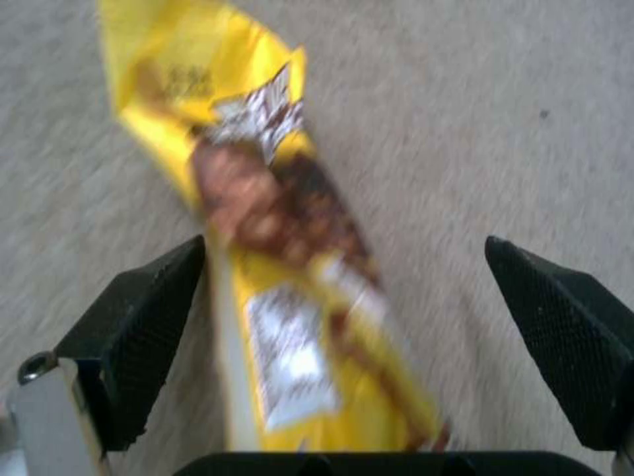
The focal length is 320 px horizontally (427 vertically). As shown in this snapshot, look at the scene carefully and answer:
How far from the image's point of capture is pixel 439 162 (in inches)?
6.41

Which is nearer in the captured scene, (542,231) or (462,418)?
(462,418)

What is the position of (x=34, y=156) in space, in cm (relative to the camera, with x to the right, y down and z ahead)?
(-9.9, -2.1, 11.3)

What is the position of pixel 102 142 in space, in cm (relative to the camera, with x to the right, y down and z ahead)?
(-8.1, -2.7, 12.2)

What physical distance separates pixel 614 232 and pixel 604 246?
15mm

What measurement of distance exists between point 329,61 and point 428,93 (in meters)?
0.059

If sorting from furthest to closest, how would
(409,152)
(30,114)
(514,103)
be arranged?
1. (514,103)
2. (409,152)
3. (30,114)

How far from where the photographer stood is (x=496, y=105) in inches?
7.72

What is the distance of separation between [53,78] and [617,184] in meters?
0.310

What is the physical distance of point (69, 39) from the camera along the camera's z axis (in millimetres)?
129

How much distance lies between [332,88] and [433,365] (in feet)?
0.347

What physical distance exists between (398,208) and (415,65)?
7.9 cm

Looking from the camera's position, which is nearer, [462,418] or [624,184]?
[462,418]

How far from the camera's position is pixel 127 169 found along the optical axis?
0.122 meters

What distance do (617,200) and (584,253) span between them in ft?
0.181

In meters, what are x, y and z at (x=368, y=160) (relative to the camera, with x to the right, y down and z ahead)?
(0.025, -0.026, 0.149)

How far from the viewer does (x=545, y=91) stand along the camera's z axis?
22.1 centimetres

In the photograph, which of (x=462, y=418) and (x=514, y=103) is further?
(x=514, y=103)

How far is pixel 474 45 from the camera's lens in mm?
213

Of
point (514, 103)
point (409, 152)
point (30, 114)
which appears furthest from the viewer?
point (514, 103)

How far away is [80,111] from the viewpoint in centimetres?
12.1

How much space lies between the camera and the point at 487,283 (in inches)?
5.72

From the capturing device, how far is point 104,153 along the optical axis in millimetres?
121
